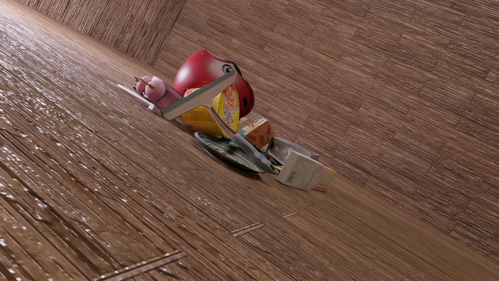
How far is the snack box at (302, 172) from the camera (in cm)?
93.6
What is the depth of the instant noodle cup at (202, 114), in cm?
89.9
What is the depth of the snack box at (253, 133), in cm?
121.4
